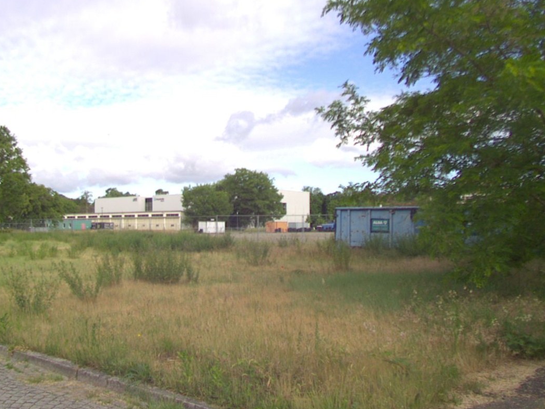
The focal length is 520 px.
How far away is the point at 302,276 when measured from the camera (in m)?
13.0

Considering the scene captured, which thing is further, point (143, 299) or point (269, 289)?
point (269, 289)

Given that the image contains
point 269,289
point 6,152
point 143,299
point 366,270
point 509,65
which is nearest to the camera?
point 509,65

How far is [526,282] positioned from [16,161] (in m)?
51.9

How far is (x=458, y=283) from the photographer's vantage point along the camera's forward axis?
897 centimetres

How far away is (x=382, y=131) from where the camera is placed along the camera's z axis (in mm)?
9907

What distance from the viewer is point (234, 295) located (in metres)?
10.1

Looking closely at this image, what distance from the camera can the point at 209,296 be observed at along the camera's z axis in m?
10.1

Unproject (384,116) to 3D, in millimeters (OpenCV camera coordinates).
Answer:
(2000, -1562, 10049)

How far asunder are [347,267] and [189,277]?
13.5 ft

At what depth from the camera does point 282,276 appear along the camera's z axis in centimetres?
1299

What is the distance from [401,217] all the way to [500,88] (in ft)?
34.6

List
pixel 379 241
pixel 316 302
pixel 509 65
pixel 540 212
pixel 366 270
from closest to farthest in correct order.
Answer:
pixel 509 65 < pixel 540 212 < pixel 316 302 < pixel 366 270 < pixel 379 241

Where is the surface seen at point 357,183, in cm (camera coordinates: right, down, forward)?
(131, -31, 858)

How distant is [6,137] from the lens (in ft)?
168

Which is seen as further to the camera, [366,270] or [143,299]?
[366,270]

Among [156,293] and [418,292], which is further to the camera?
[156,293]

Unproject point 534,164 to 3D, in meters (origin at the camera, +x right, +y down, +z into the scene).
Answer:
(4.40, -0.66, 9.77)

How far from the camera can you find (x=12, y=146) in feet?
168

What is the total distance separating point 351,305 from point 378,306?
453mm

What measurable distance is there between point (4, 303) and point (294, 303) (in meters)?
5.32

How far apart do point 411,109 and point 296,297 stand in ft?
15.7

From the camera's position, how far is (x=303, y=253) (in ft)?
60.4
